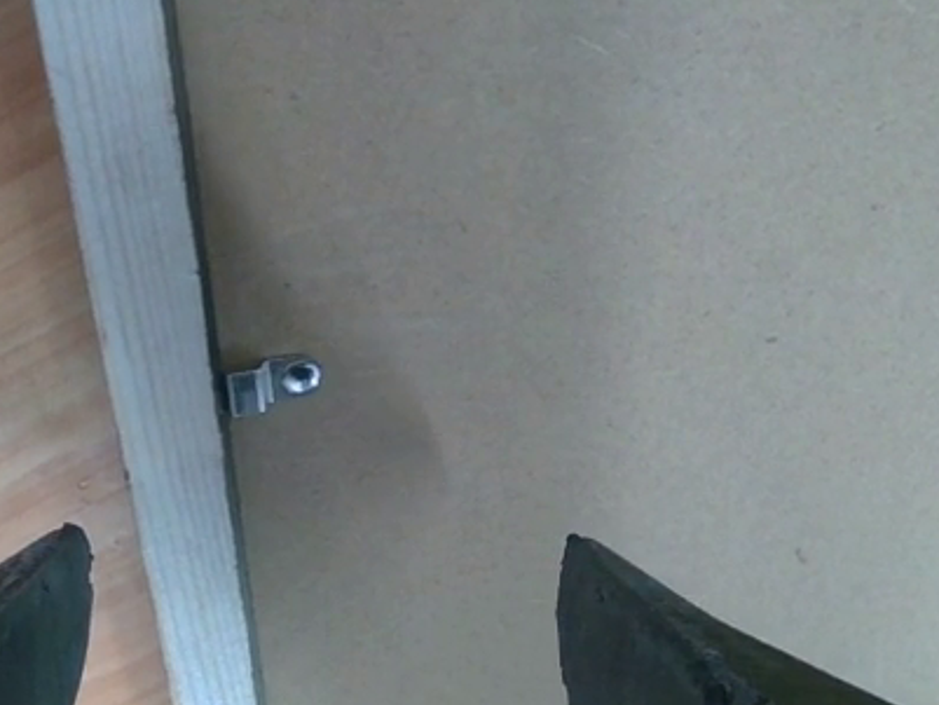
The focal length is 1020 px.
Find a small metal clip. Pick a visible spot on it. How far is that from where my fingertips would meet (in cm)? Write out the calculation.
Where the fingertips would meet: at (320, 555), depth: about 14.9 cm
Small metal clip: at (286, 378), depth: about 16.9 cm
Forward = object depth - fingertip depth = 16.9 - 14.9 = 2.0 cm
Right of the fingertips: about -0.6 cm
Down from the fingertips: about -2.7 cm
Total distance = sqrt(forward^2 + right^2 + down^2) = sqrt(2.0^2 + (-0.6)^2 + (-2.7)^2) = 3.4 cm
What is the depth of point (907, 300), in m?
0.18
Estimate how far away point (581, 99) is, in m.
0.15
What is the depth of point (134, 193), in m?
0.15
